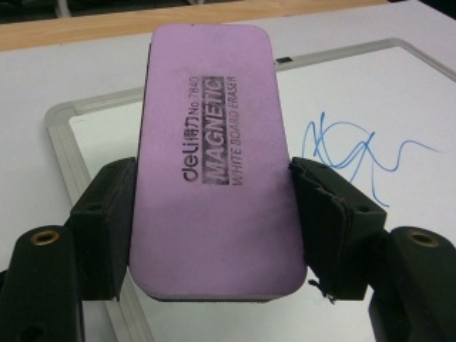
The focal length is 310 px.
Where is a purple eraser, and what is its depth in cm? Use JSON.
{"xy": [218, 245], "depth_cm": 8.5}
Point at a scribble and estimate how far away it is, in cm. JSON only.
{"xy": [361, 156], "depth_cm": 26.2}
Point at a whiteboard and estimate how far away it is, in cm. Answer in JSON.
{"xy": [384, 117], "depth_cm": 29.9}
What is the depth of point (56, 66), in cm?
30.4
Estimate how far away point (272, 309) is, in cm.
17.6
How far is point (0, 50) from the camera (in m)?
0.34
